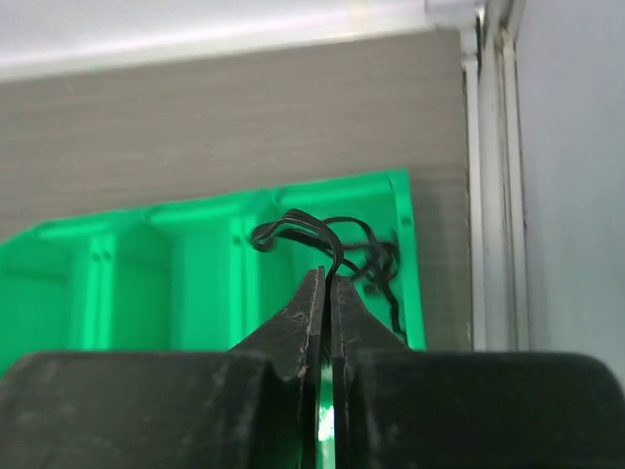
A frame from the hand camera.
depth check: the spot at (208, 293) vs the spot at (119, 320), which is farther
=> The spot at (208, 293)
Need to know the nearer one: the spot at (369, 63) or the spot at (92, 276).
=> The spot at (92, 276)
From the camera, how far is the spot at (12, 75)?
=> 0.544 m
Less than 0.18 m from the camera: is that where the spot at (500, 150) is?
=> No
